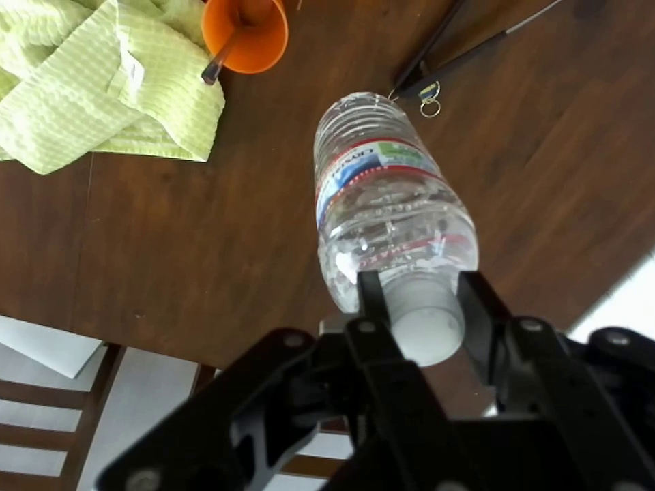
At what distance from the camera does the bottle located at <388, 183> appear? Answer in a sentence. That's 202 millimetres.
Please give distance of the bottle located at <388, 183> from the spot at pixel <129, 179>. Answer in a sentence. I'd say 499 millimetres.
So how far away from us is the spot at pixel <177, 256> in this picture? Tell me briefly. 693 millimetres.
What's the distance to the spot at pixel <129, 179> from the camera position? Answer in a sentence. I'd say 619 millimetres.
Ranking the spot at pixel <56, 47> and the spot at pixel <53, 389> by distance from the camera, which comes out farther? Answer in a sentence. It's the spot at pixel <53, 389>.
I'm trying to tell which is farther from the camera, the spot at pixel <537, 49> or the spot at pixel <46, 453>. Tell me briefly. Probably the spot at pixel <46, 453>.
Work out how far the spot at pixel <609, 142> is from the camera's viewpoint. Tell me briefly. Estimated at 599 millimetres.
